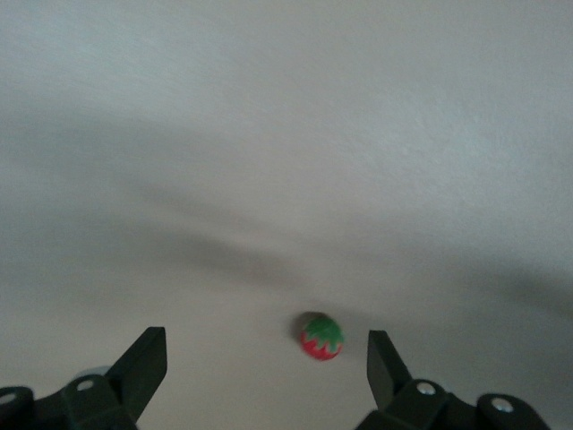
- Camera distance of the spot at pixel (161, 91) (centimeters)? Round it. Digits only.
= 23
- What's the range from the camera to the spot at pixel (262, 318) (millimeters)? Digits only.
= 267
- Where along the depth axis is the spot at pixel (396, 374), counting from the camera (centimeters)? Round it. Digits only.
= 12
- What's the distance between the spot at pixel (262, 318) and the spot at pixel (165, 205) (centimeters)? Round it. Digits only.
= 11
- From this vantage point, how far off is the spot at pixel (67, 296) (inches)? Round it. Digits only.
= 10
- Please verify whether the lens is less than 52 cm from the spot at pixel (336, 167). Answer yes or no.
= yes
